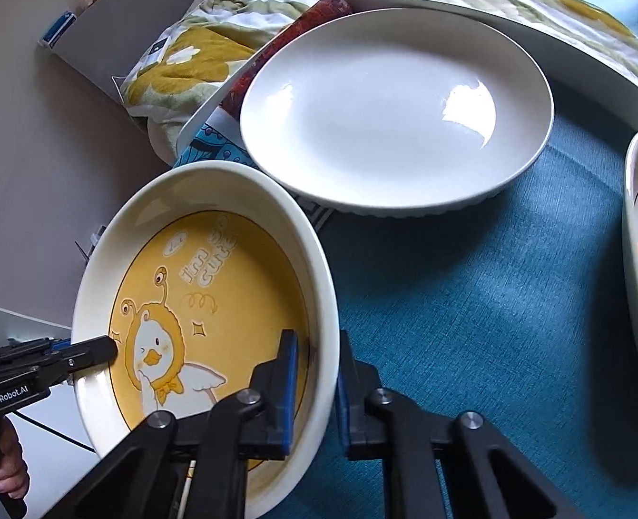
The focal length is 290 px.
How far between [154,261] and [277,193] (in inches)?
4.41

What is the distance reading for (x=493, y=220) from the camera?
0.388 ft

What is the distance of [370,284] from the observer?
130mm

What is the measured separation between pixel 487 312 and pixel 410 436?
72mm

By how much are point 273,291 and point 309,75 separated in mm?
148

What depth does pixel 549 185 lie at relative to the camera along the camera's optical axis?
0.11 meters

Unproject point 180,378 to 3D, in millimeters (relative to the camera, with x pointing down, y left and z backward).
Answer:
(68, 78, -142)

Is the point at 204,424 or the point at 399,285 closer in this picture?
the point at 204,424

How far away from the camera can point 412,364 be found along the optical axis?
0.11 meters

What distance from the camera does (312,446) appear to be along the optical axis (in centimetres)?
8.5

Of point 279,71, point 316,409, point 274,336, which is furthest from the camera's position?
point 279,71

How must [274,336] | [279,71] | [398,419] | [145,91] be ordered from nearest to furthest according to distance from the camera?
[398,419] < [274,336] < [279,71] < [145,91]

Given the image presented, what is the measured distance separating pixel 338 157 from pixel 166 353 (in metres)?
0.15

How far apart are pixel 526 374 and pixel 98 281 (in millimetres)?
265

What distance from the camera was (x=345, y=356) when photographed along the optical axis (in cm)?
9.7

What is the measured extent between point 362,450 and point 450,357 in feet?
0.20

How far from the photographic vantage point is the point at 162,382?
14.5 cm

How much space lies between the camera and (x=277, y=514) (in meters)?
0.10

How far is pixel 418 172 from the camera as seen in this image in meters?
0.13

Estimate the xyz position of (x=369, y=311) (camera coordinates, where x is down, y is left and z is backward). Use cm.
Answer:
(2.3, -2.2, -12.6)

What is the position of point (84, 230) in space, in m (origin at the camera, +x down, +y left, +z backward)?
(-0.116, 0.888, -0.841)

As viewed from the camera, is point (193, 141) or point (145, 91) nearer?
point (193, 141)

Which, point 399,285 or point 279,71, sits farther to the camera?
point 279,71
